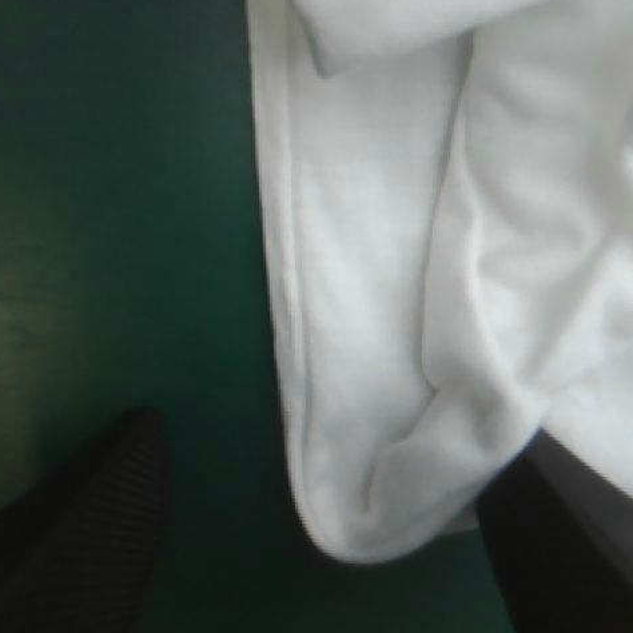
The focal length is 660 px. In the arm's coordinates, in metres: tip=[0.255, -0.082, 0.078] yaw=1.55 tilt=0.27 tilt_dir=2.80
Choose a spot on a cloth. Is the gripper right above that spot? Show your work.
Cloth: at (506, 219)
Spot straight below the gripper: (328, 453)
Offset right in the image ≈ 0.031 m
Offset up in the image ≈ 0.042 m
Image right, in the arm's axes = (cos(yaw), sin(yaw)) = (cos(1.55), sin(1.55)) = (0.021, 1.000)
Image up, in the arm's axes = (-sin(yaw), cos(yaw)) = (-1.000, 0.021)
Move = offset right × image right + offset up × image up = 0.031 × (0.021, 1.000) + 0.042 × (-1.000, 0.021) = (-0.041, 0.032) m
Goal = tip + move = (0.255, -0.082) + (-0.041, 0.032) = (0.214, -0.050) m
Distance to move = √((-0.041)² + 0.032²) = 0.052 m
Lined up (within 0.02 m)? 0.052 ≥ 0.02, so no
